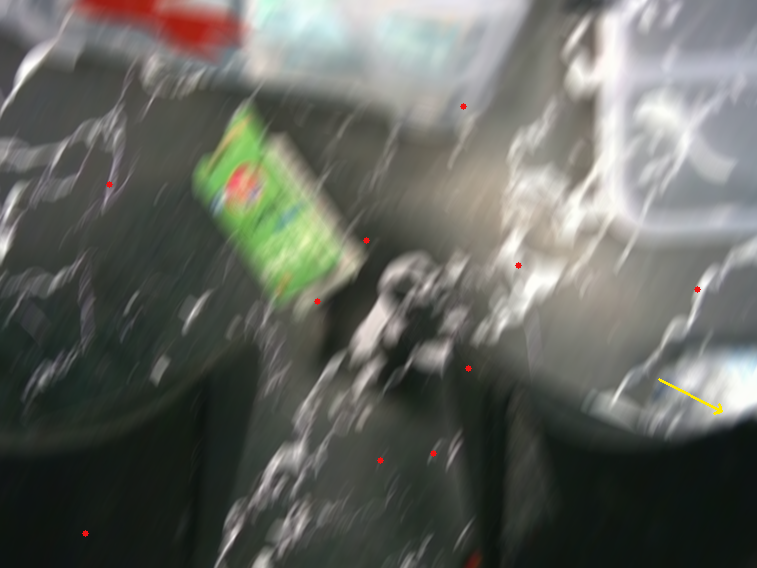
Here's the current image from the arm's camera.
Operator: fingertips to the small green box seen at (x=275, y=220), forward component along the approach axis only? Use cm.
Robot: 5.2 cm.
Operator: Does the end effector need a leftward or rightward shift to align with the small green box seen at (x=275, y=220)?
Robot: Pretty sure it's left.
